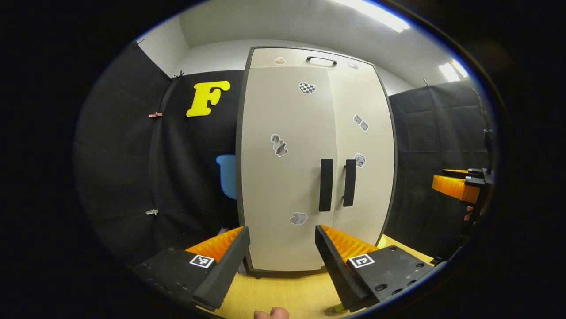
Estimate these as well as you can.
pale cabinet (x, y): column 287, row 177
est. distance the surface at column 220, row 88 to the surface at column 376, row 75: 101.5 cm
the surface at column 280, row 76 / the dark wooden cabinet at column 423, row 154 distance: dark wooden cabinet not visible
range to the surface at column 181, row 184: 76.9 cm
